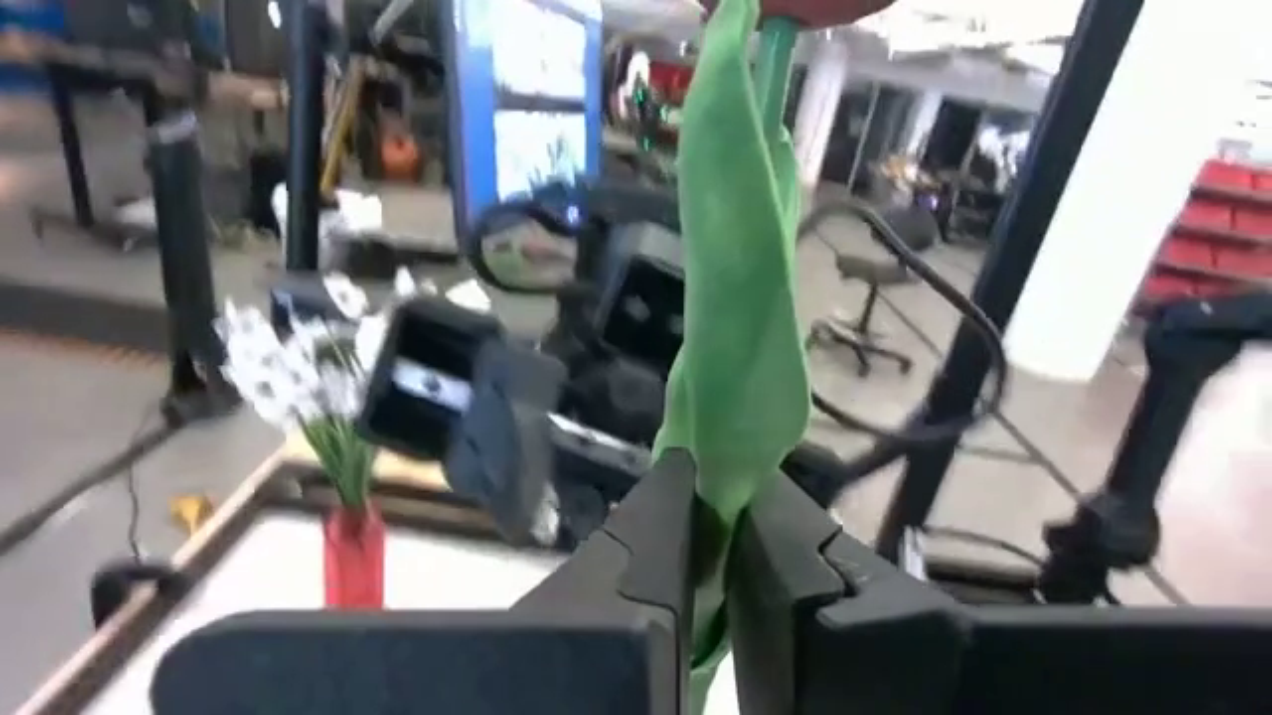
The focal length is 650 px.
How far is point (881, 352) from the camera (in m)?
3.85
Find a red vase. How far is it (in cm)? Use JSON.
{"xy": [354, 525], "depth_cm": 55.9}
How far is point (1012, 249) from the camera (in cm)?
59.4
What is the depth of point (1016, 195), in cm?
57.9
